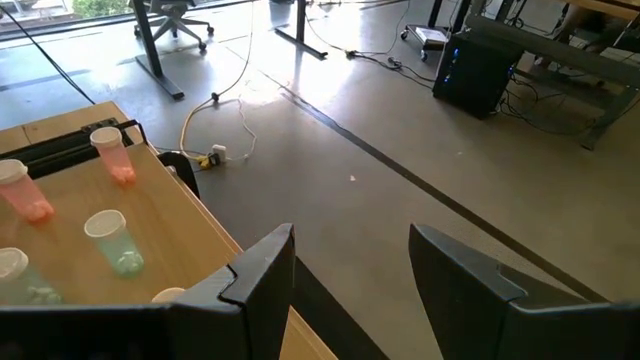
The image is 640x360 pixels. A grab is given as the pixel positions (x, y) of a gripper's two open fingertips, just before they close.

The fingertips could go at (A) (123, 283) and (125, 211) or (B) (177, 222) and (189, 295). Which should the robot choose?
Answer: A

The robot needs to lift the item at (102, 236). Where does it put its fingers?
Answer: [[85, 263], [147, 230]]

